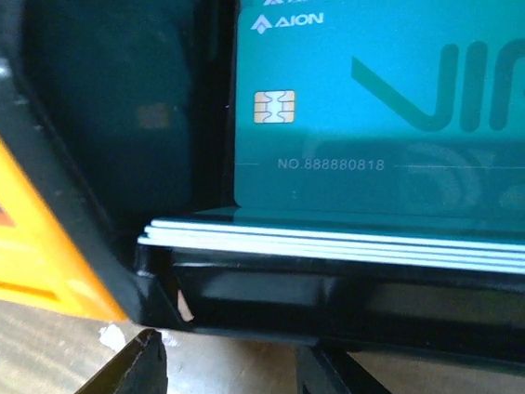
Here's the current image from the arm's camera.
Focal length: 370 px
Query: Is the pointing axis of your fingers within 30 mm of the smooth teal card at x=379, y=107? True or false?
Result: False.
Query: Measured only along the gripper's pointing direction, how far away from the fingertips is the smooth teal card at x=379, y=107? Reply in plain English.
Result: Looks like 13 mm.
